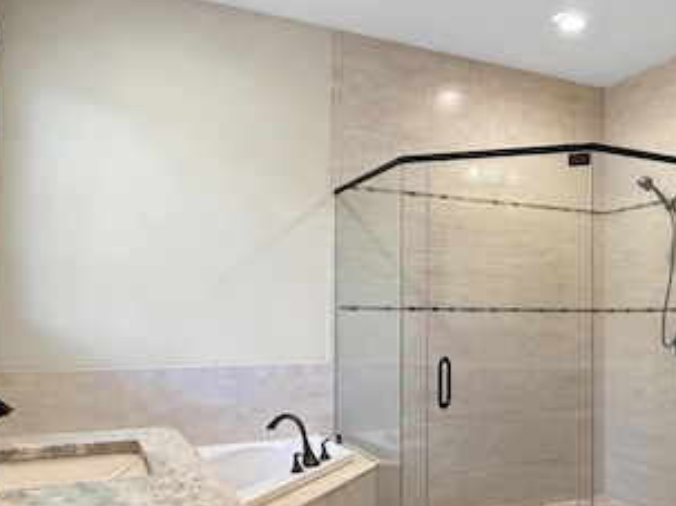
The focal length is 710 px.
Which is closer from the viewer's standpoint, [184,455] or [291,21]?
[184,455]

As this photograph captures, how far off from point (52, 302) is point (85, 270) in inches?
7.5

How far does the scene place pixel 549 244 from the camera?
10.8 feet

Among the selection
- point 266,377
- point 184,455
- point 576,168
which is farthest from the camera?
point 266,377

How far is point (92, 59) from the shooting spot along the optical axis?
11.6 feet

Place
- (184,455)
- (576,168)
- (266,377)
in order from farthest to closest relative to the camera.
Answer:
(266,377) → (576,168) → (184,455)

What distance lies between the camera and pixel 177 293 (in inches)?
141

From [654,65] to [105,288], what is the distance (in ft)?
10.7

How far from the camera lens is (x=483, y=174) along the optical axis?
11.2ft

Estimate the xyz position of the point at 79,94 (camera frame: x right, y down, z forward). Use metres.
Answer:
(-1.12, -0.70, 3.52)

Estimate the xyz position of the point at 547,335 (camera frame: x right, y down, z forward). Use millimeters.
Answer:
(1028, 404, 3338)

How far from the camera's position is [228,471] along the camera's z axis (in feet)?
10.9

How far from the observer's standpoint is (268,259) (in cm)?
373

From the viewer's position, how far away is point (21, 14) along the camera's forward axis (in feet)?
11.4

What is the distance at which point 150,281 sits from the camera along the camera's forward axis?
3.54m

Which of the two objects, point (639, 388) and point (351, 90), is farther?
point (351, 90)

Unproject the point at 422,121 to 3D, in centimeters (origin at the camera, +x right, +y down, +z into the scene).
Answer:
(50, -74, 409)

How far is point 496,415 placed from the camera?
11.5ft

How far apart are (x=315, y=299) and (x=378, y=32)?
1.48m

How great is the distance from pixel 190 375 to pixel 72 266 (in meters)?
0.71

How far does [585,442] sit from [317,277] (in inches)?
62.9

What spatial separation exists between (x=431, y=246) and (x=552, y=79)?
1.77m
